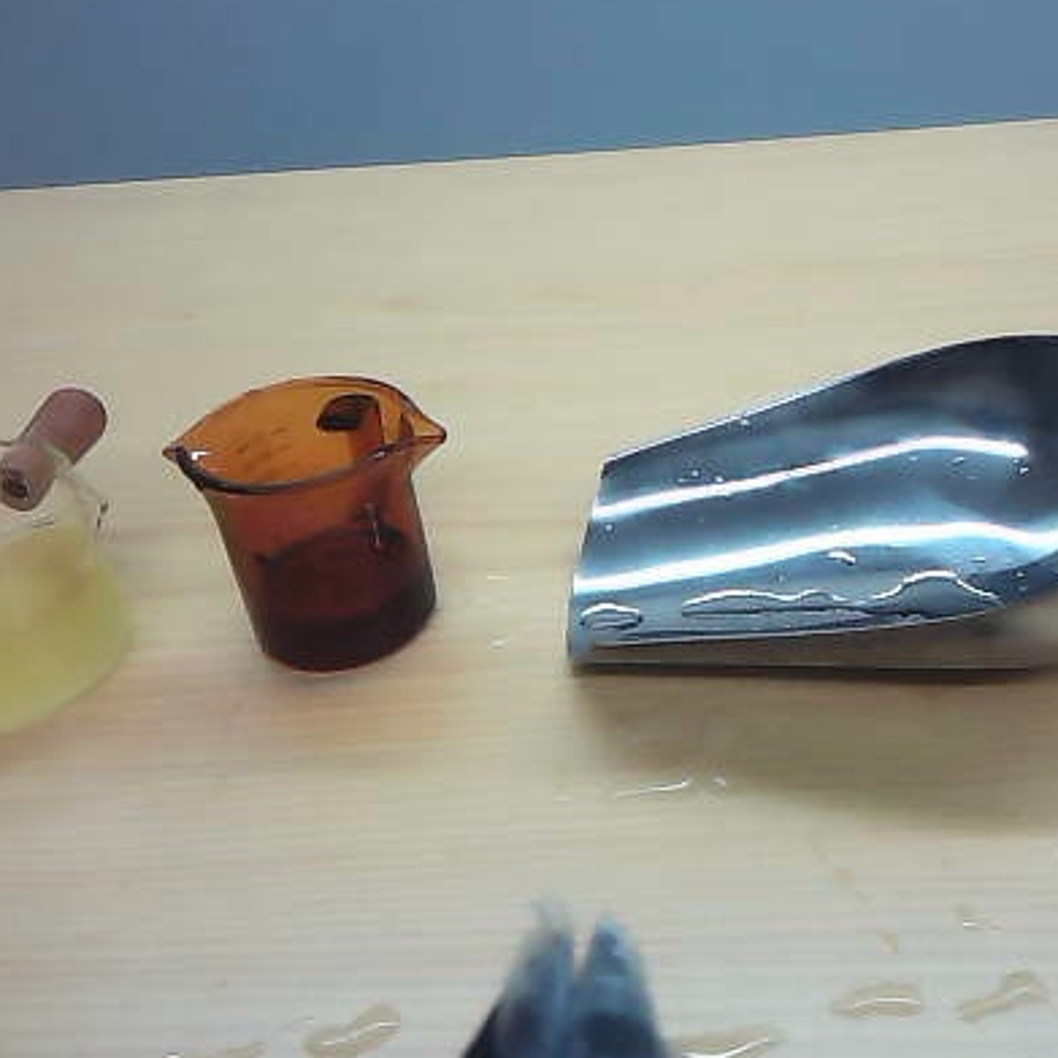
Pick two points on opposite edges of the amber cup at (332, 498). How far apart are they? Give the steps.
Actual span ≈ 7.9 cm
Opposite edges: (274, 384), (405, 642)
Apparent span = √((405 − 274)² + (642 − 384)²) = 289 px
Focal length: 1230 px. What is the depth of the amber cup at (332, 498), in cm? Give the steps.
Depth = focal length × actual span / apparent span = 1230 × 7.9 / 289 = 33.6 cm
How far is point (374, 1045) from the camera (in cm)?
23.7
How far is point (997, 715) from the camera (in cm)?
30.0
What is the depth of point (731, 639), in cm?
30.3
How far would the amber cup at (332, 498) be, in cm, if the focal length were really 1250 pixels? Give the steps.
Depth = focal length × actual span / apparent span = 1250 × 7.9 / 289 = 34.2 cm
